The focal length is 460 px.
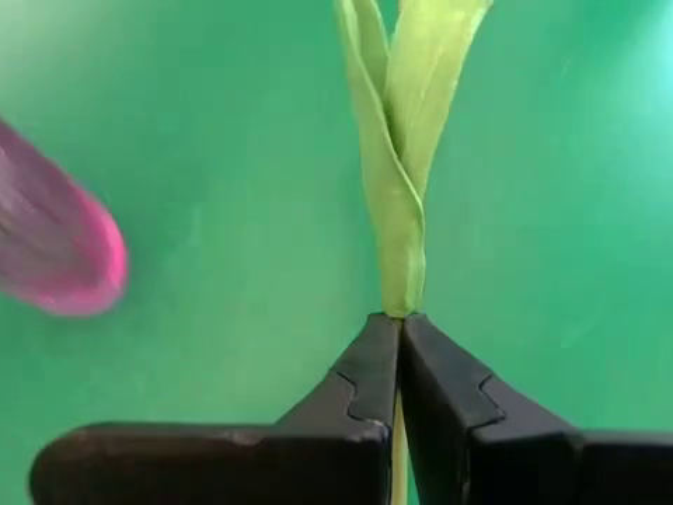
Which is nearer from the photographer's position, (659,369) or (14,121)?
(659,369)

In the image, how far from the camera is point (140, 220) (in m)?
0.172

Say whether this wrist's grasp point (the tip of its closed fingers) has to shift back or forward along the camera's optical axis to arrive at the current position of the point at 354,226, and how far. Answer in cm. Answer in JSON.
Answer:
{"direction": "forward", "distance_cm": 6.2}

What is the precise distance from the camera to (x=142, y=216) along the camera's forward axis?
0.172 m

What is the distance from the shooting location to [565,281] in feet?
0.541

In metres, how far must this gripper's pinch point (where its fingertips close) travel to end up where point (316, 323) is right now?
0.054

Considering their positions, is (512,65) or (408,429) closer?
(408,429)

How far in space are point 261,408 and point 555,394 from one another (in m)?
0.099

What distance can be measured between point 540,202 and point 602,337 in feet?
0.177

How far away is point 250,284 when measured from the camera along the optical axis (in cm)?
16.4

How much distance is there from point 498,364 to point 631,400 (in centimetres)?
4.6

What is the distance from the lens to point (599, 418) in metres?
0.150

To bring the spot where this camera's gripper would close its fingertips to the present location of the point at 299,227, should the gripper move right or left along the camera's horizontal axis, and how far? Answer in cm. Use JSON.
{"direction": "left", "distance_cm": 2.5}

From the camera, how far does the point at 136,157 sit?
18.1 centimetres

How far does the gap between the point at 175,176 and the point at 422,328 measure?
4.91 inches

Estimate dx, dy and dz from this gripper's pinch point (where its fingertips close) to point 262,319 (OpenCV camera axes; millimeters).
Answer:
(-37, 3, 51)

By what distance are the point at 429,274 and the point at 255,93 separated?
0.104m

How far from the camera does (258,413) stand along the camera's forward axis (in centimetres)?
15.0

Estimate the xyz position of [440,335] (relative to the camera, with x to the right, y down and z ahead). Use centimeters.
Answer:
(2.1, 1.7, 9.2)

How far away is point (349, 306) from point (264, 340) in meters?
0.032

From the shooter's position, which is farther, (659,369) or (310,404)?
(659,369)

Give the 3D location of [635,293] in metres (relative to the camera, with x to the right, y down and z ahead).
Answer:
(0.109, 0.015, 0.163)

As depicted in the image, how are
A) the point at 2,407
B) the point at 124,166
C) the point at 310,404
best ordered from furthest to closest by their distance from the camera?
the point at 124,166 > the point at 2,407 > the point at 310,404

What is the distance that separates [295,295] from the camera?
0.163 meters

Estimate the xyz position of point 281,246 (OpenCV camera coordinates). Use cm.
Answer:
(-2.0, -0.2, 16.9)

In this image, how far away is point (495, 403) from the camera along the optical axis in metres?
0.064

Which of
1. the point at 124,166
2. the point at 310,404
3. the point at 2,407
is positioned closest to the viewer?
the point at 310,404
